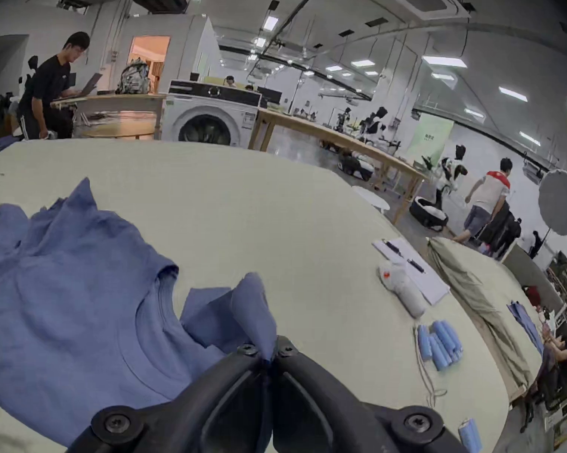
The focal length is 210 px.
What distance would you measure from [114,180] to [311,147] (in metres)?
6.03

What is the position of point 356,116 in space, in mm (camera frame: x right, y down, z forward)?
(2417, -3630, 6204)

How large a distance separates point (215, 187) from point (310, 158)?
452.0 centimetres

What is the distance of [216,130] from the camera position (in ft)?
4.14

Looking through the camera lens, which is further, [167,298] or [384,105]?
[384,105]

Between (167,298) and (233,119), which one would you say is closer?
(167,298)

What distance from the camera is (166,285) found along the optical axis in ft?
0.72

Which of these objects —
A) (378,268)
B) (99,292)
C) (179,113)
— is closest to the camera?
(99,292)

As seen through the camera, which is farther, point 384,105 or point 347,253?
point 384,105

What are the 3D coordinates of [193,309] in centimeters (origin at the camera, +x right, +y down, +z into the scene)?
(-10.1, 9.2, 21.1)

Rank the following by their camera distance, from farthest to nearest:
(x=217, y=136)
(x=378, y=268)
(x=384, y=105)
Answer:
(x=384, y=105)
(x=217, y=136)
(x=378, y=268)

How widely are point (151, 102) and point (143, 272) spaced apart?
4.796 feet

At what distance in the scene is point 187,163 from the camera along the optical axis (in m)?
0.58

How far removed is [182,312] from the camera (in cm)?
20.7

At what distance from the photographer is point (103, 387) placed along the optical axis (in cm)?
10.4

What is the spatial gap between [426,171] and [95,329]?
4630 mm

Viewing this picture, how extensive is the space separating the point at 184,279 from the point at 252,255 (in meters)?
0.12

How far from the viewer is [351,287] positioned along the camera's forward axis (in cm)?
34.0

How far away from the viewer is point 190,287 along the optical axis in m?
0.24

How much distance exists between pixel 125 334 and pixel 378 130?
4.41 meters

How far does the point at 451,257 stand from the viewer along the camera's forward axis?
106.1cm

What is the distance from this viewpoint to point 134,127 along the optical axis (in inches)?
52.55

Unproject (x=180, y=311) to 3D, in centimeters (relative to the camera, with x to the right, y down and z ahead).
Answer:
(-11.8, 9.6, 21.0)
